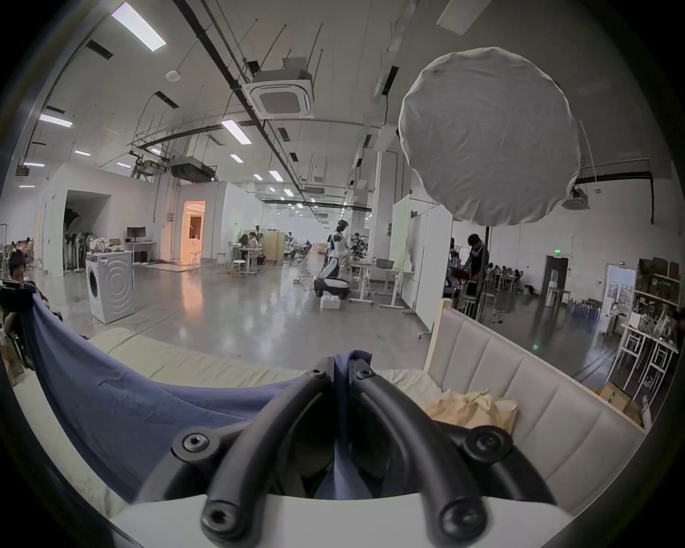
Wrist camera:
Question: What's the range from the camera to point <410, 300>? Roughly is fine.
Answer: That's 358 centimeters.

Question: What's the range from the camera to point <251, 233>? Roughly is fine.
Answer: That's 606 centimeters.

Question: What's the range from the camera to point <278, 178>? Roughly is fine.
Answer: That's 681 centimeters.

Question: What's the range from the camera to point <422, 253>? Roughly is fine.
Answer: That's 322 centimeters.

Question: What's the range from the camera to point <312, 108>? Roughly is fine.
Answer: That's 258 centimeters.

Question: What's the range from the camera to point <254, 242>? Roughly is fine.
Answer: That's 597 centimeters.

